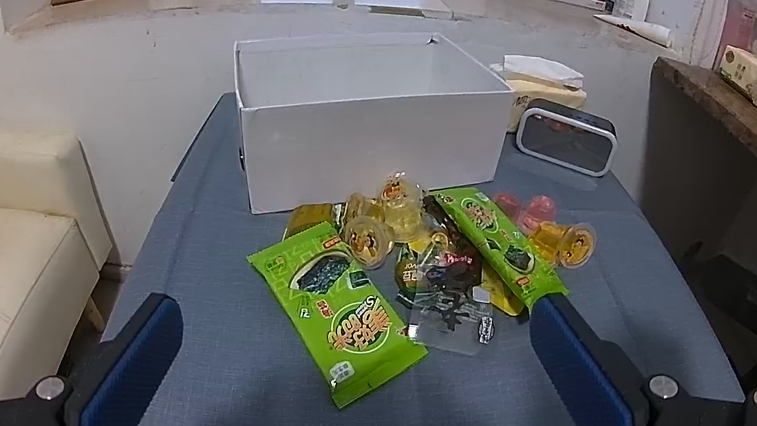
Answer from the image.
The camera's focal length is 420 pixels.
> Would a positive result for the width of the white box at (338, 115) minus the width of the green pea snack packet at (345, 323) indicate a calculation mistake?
no
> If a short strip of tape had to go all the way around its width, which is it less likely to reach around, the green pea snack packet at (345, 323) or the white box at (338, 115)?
the white box
